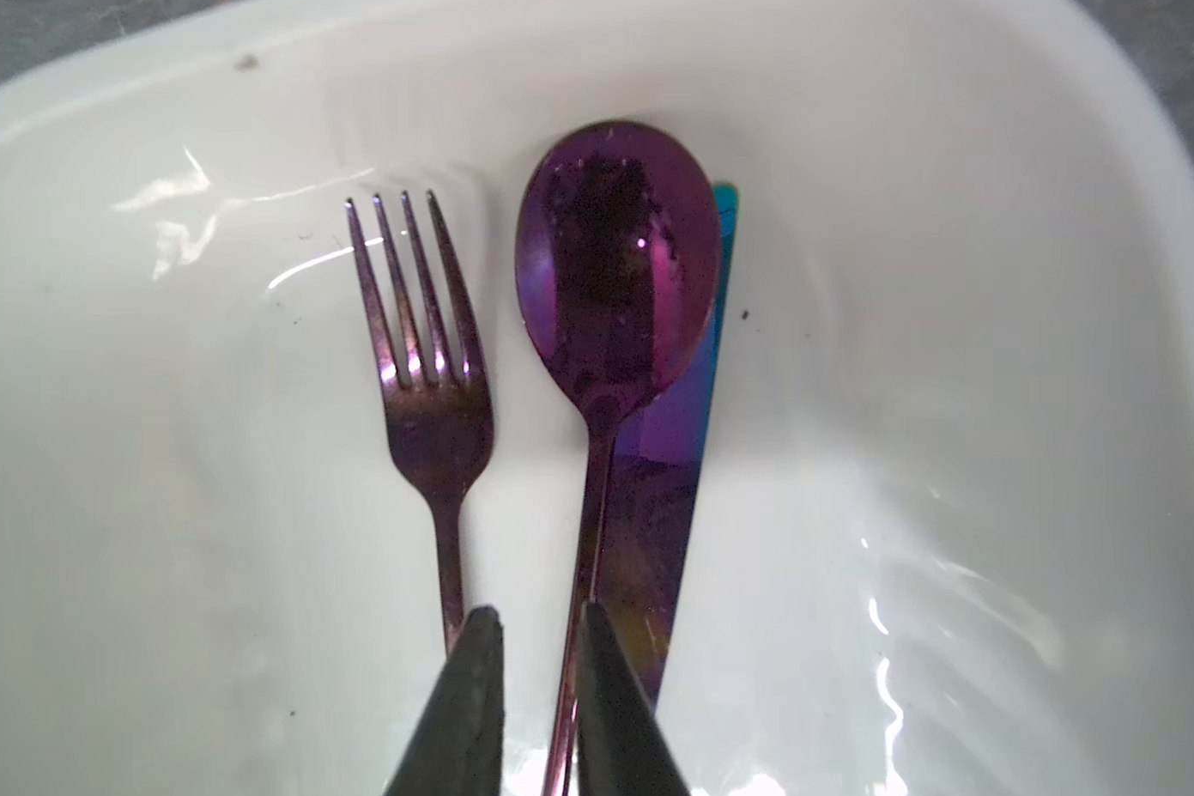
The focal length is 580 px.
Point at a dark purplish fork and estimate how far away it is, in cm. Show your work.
Position in the image: (434, 415)
Edge pixels: (385, 430), (492, 411)
Apparent size = sqrt((492 - 385)^2 + (430 - 411)^2) = 109 px
Actual size: about 2.3 cm
Distance from the camera = focal length * actual size / apparent size = 580 * 2.3 / 109 = 12.2 cm
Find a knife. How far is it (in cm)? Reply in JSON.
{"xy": [675, 505], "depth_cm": 12.2}
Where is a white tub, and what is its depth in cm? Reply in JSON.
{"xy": [87, 93], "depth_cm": 6.5}
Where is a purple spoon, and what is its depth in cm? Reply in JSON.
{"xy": [621, 273], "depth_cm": 9.8}
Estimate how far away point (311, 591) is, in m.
0.129
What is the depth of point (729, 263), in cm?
12.0
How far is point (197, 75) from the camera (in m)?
0.067
